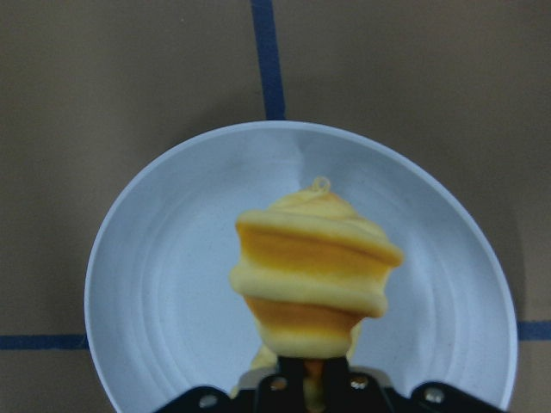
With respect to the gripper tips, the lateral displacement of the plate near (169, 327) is 72mm left.
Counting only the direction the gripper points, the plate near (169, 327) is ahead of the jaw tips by 60mm.
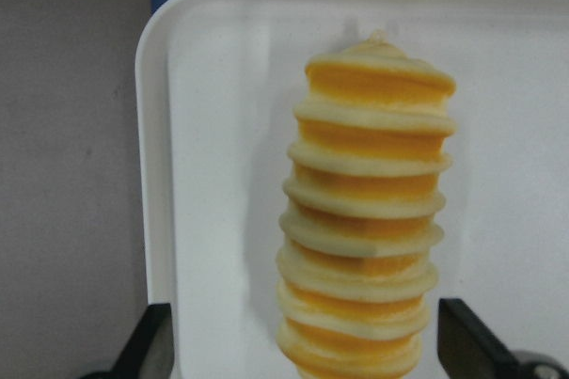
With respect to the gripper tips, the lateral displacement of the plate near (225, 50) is 31mm left.
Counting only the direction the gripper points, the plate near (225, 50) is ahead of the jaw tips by 39mm.
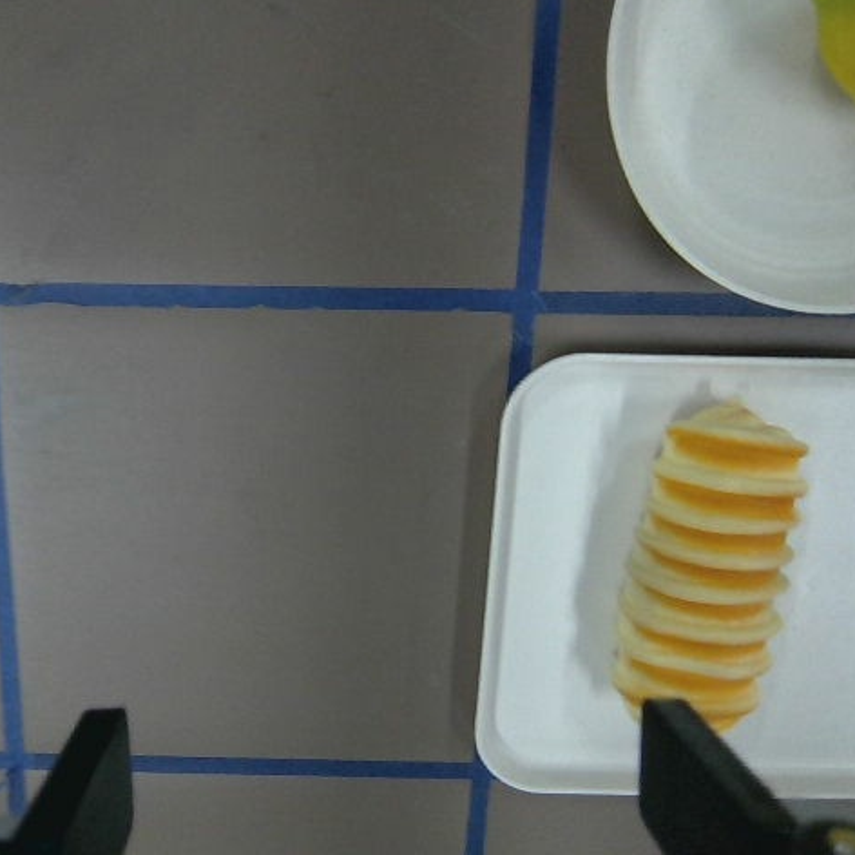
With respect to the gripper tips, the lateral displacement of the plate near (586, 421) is 107mm right.
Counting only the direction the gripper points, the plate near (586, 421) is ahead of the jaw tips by 220mm.
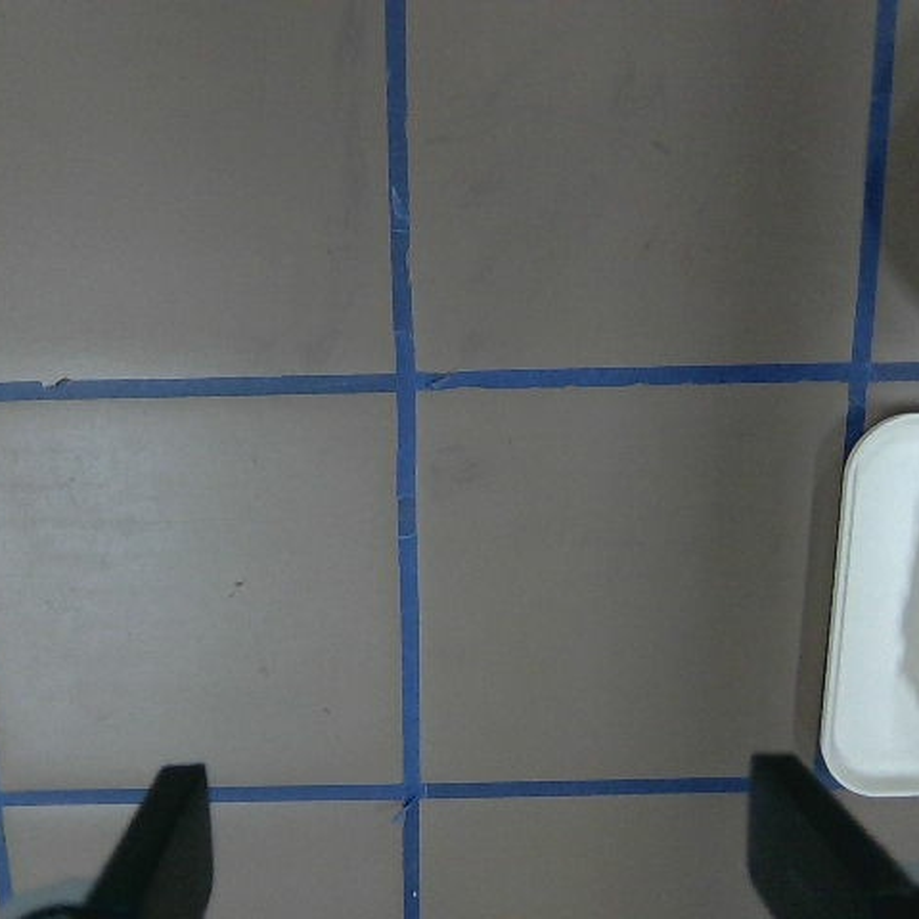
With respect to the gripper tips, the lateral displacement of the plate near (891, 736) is 263mm right.
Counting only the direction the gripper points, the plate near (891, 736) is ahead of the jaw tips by 335mm.
